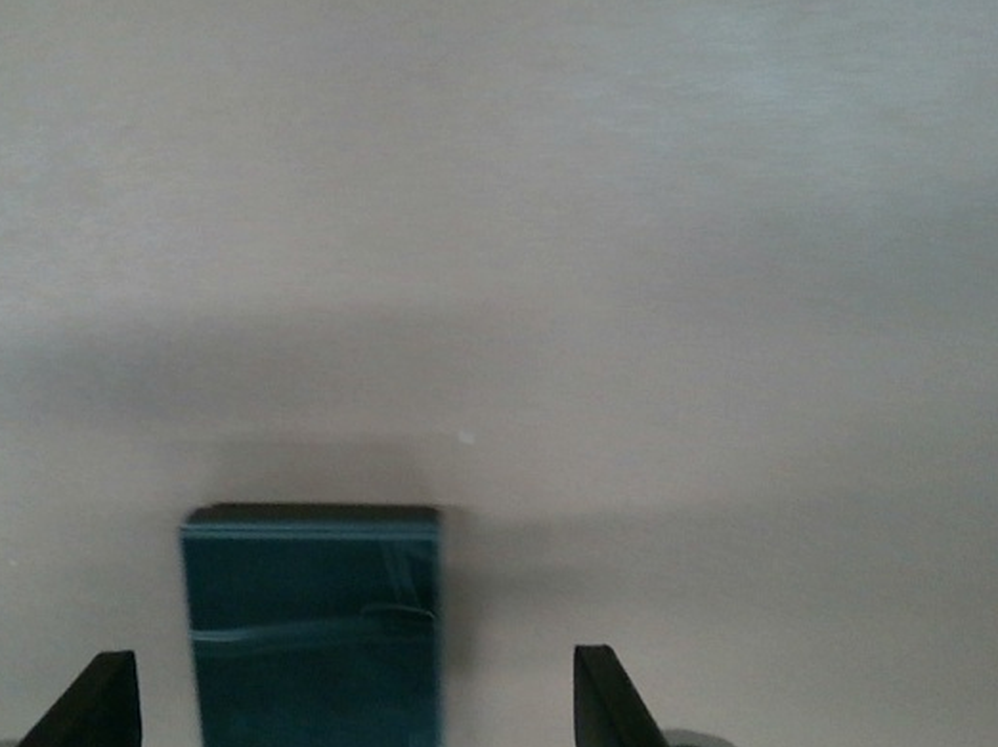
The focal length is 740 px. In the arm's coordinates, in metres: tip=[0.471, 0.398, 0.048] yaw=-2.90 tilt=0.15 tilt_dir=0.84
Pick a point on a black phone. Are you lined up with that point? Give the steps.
Black phone: at (316, 648)
Where the gripper would land: (379, 592)
Gap right in the image ≈ -0.018 m
Gap up in the image ≈ -0.017 m
Image right, in the arm's axes = (cos(yaw), sin(yaw)) = (cos(-2.90), sin(-2.90)) = (-0.971, -0.239)
Image up, in the arm's axes = (-sin(yaw), cos(yaw)) = (0.239, -0.971)
Move = gap right × image right + gap up × image up = -0.018 × (-0.971, -0.239) + (-0.017) × (0.239, -0.971) = (0.013, 0.021) m
New position = tip + move = (0.471, 0.398) + (0.013, 0.021) = (0.484, 0.419) m
Distance to move = √(0.013² + 0.021²) = 0.025 m
Lined up (within 0.02 m)? 0.025 ≥ 0.02, so no
